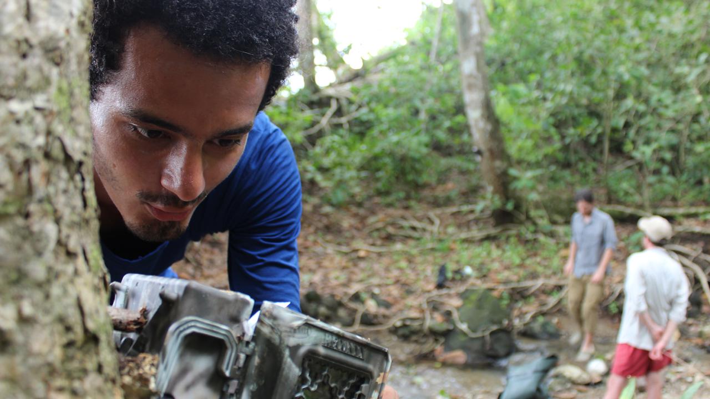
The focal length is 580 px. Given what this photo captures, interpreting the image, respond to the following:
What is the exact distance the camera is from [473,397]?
475 centimetres

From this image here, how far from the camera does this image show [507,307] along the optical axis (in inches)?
243

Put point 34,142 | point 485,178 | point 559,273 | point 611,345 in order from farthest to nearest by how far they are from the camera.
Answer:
point 485,178, point 559,273, point 611,345, point 34,142

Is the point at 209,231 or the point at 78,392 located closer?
the point at 78,392

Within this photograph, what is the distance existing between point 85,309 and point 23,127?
0.71ft

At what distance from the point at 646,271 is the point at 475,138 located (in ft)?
14.4

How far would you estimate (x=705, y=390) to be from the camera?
4531mm

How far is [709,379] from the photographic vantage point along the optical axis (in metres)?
4.66

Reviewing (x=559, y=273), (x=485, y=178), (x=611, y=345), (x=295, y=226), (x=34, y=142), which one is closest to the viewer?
(x=34, y=142)

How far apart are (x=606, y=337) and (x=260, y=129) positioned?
204 inches

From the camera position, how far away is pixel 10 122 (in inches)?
22.7

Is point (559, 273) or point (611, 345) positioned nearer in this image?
point (611, 345)

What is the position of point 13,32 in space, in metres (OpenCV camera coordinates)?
(-0.35, -0.17, 0.58)

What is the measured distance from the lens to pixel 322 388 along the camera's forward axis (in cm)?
105

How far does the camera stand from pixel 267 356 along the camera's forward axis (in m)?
1.00

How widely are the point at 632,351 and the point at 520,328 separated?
2.00 m

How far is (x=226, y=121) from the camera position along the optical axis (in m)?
1.29

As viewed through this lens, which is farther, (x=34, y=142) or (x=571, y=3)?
(x=571, y=3)

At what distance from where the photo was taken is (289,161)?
204cm

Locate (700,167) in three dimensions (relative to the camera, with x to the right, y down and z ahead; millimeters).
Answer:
(5115, -481, 8547)

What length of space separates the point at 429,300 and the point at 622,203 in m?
4.08

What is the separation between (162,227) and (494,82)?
10.5m

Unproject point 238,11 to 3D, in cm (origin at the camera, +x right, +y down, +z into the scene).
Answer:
(-27, -43, 132)
